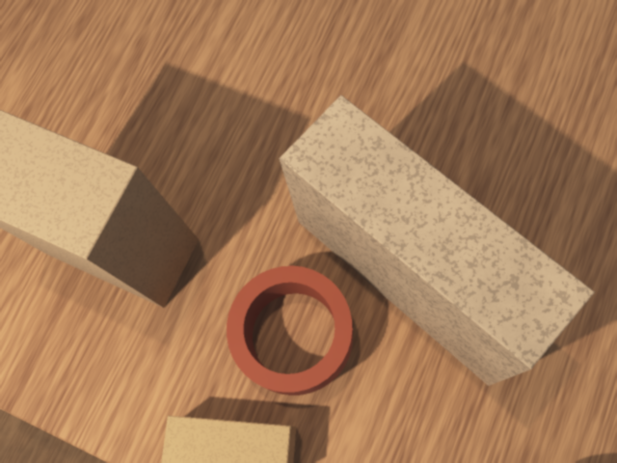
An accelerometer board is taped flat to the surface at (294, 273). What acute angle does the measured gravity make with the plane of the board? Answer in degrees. About 90°.
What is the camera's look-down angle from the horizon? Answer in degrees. About 72°.
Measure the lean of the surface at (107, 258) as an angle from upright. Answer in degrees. About 0°.
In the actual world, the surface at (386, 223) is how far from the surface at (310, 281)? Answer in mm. About 122 mm.
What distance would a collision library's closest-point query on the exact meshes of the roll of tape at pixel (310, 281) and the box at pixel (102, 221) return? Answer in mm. About 69 mm.
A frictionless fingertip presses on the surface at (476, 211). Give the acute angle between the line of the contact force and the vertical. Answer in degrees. About 0°.
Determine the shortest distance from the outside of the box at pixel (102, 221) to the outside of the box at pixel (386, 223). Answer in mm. About 96 mm.
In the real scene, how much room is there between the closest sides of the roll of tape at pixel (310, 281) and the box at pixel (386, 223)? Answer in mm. About 28 mm.
